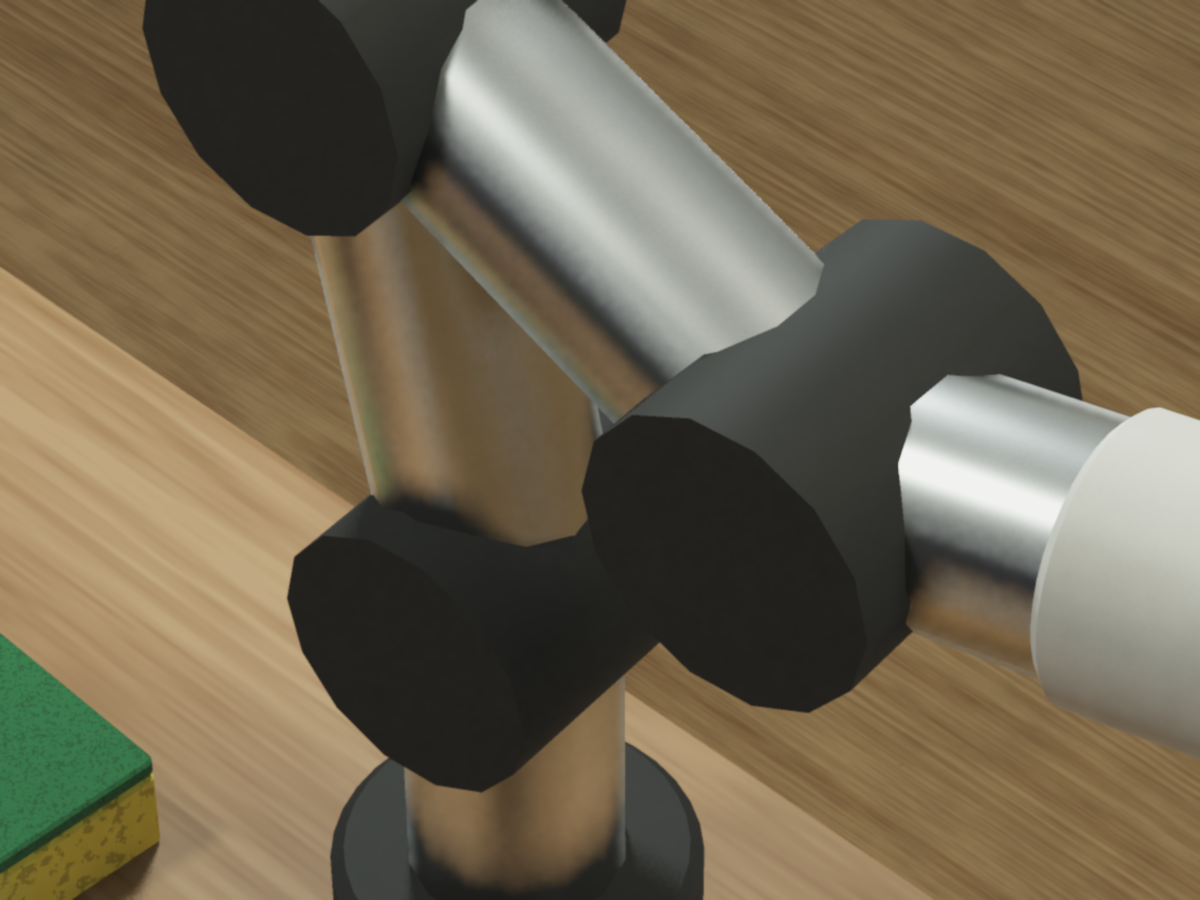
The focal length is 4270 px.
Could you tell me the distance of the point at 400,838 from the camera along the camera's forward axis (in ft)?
3.965

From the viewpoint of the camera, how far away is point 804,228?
114.40 inches

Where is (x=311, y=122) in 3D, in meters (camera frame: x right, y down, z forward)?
(-0.068, -0.077, 1.005)

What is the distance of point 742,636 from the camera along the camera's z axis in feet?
3.192

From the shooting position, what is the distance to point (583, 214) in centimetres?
98.1

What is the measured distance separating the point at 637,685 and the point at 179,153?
0.605 metres

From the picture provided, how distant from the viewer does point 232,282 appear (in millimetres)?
2867

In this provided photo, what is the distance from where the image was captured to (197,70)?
1024 mm

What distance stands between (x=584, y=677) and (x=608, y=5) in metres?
0.180

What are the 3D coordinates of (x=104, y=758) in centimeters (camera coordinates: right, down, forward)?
(-14.3, 8.9, 123.1)

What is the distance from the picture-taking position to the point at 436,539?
3.569ft

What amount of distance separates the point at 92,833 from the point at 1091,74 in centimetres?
190.7

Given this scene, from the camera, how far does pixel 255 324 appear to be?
9.301 ft

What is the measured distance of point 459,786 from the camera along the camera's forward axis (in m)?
1.125

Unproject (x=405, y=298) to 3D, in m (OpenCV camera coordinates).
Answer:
(-0.048, -0.037, 1.049)

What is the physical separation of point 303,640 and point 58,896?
0.145 metres

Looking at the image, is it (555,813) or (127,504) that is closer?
(555,813)

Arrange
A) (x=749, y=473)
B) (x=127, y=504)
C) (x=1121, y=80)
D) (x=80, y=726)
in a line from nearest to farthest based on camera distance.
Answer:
(x=749, y=473), (x=80, y=726), (x=127, y=504), (x=1121, y=80)

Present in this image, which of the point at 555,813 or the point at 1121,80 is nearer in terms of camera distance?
the point at 555,813

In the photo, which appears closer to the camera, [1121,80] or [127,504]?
[127,504]

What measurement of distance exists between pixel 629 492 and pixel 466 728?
0.156 metres

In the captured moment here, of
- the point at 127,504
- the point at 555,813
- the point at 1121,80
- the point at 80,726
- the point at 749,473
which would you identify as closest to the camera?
the point at 749,473

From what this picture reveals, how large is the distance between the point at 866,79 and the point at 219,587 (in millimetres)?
1748
